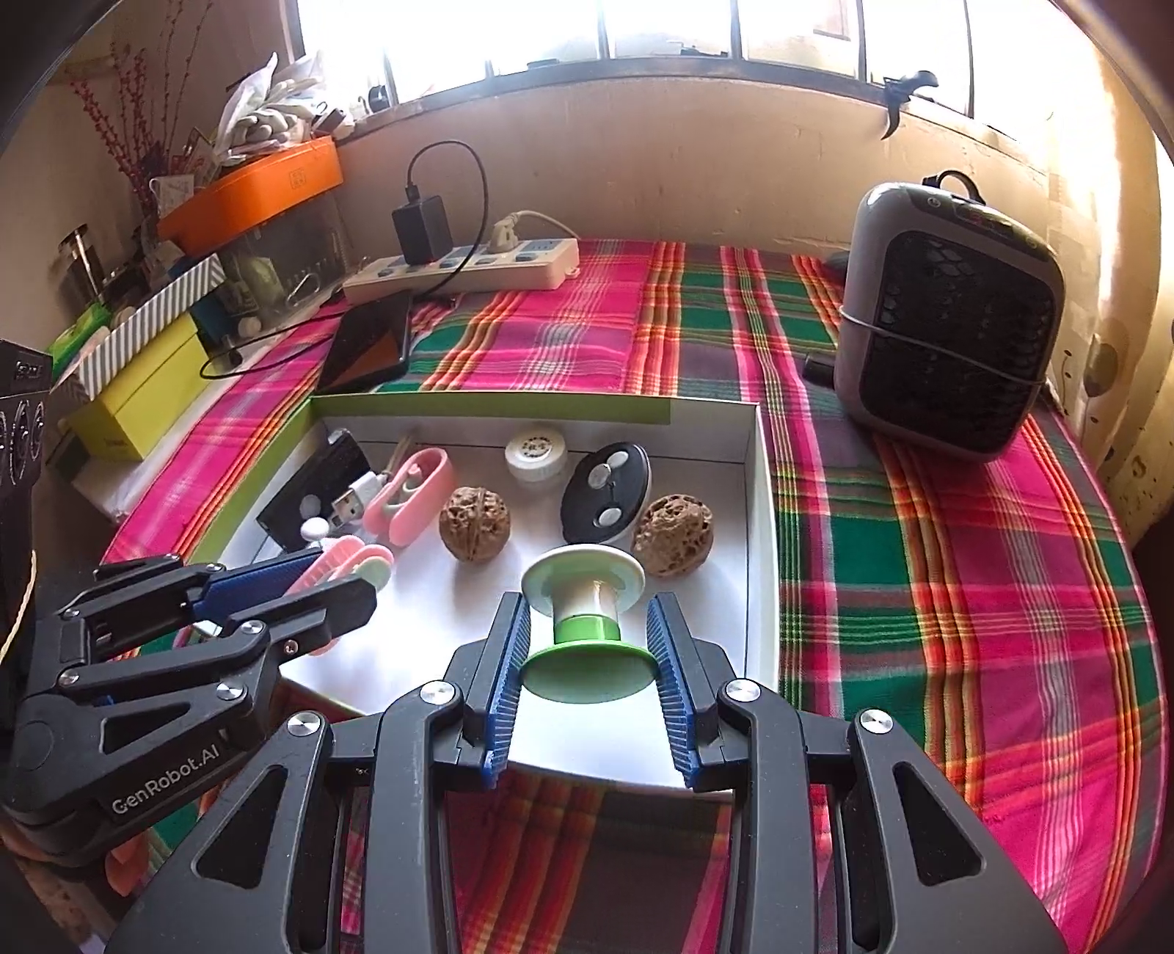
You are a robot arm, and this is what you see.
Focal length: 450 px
Q1. The white cap located at (536, 455): how wide (centimetres)? Just the number.
A1. 3

